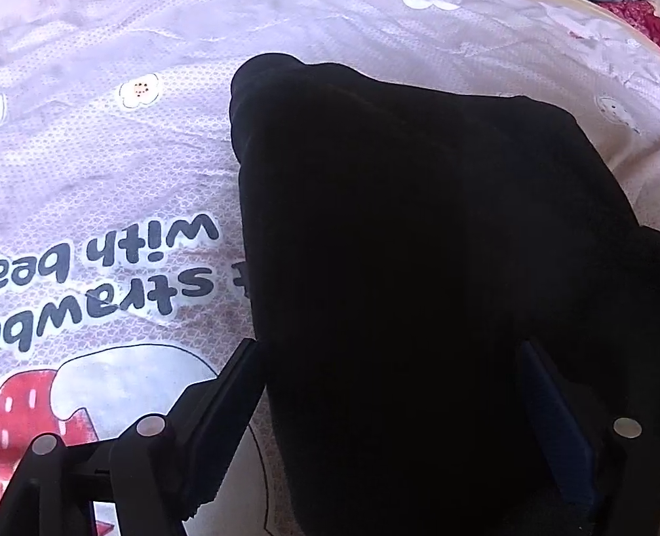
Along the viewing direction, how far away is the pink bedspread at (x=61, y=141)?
approximately 21.1 centimetres
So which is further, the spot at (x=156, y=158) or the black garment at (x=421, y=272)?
the spot at (x=156, y=158)
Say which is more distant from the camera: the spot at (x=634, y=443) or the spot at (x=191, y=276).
the spot at (x=191, y=276)
